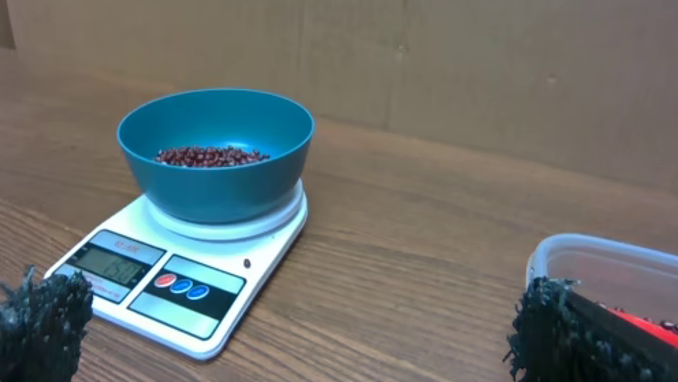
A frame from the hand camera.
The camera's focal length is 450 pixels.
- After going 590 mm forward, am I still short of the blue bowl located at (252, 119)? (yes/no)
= No.
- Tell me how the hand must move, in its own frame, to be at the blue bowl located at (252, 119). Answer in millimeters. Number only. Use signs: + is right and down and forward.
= (-61, 106, 357)
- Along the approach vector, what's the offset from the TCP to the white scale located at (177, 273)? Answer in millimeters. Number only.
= 189
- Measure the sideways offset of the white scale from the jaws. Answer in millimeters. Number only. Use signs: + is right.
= -100
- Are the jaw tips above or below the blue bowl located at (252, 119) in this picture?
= Below.
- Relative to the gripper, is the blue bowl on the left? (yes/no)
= Yes.
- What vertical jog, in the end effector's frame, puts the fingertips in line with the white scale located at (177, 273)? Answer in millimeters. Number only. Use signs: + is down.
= 161
